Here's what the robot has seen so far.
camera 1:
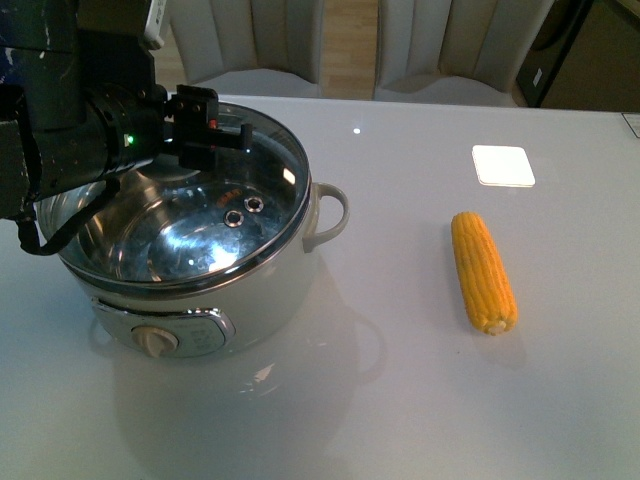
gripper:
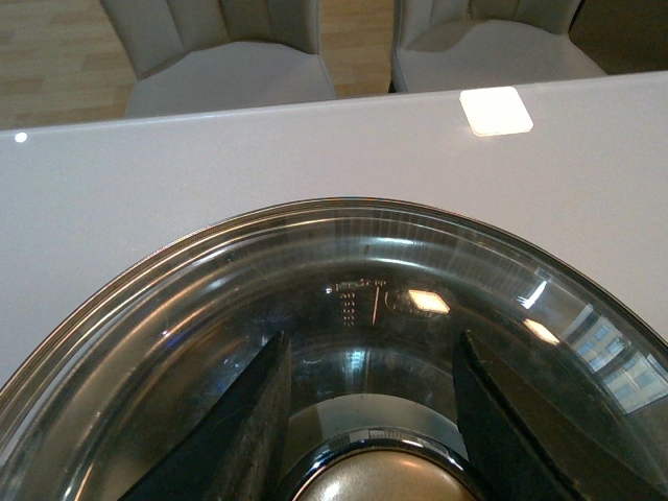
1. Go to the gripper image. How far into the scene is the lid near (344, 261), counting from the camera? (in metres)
0.185
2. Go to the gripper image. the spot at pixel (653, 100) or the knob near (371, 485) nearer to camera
knob near (371, 485)
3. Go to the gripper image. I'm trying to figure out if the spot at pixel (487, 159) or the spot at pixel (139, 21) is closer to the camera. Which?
spot at pixel (487, 159)
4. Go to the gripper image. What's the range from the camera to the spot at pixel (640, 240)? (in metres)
0.353
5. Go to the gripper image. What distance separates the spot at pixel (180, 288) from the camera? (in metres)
0.171
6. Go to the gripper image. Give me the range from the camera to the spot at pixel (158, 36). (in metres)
0.977
